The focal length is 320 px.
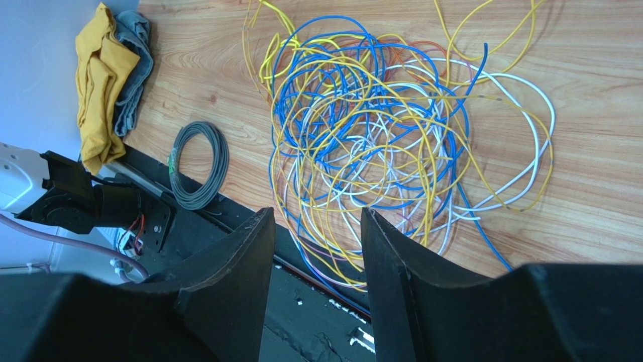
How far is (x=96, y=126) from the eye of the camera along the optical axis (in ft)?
1.85

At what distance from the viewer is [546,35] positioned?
0.761 ft

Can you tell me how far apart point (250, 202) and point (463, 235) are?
0.23 meters

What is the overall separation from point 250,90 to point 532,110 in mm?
305

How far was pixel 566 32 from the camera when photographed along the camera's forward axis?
0.23 m

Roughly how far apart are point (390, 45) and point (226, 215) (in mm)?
281

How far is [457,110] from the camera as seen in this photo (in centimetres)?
25.8

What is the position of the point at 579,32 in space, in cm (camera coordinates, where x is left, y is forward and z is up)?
(-18.1, 22.1, 10.1)

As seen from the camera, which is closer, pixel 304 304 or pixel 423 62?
pixel 423 62

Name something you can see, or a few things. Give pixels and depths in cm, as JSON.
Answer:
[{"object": "grey coil", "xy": [198, 164], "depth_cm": 45.1}]

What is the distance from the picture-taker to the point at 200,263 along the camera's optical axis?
0.09 meters

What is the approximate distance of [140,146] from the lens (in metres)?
0.56

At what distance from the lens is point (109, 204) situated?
455 mm

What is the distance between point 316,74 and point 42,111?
619 millimetres

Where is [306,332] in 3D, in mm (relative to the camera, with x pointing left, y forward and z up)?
(10, 308, -145)

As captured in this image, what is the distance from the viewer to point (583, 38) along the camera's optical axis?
0.719ft

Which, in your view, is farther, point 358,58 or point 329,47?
point 329,47

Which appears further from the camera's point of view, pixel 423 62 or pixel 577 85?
pixel 423 62
